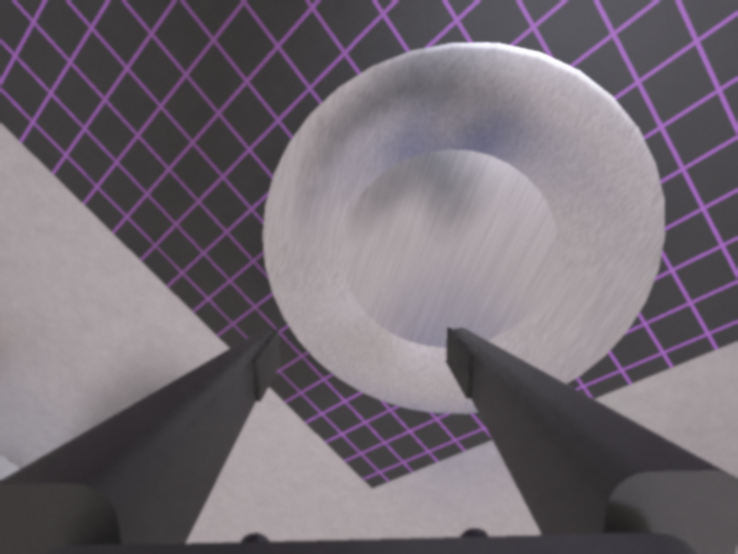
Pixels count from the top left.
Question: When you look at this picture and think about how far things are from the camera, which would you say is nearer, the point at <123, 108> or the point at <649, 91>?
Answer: the point at <649, 91>

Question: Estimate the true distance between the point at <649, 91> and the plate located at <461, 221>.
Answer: approx. 4.9 in

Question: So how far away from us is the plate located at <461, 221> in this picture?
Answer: approx. 9.8 in

